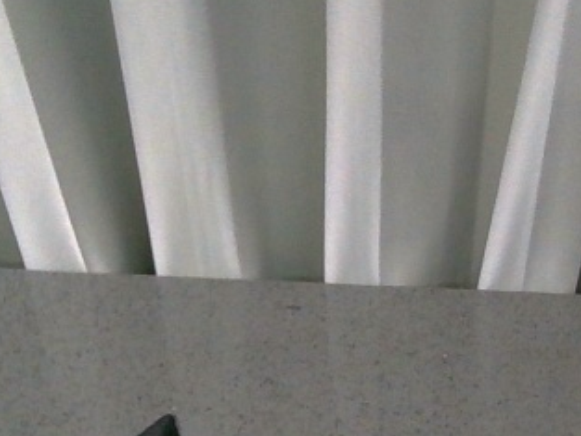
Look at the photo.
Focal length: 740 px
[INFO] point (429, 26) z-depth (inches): 21.5
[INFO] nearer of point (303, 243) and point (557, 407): point (557, 407)
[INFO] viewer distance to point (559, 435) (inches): 18.6
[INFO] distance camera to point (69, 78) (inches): 24.3
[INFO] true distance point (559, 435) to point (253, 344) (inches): 9.7
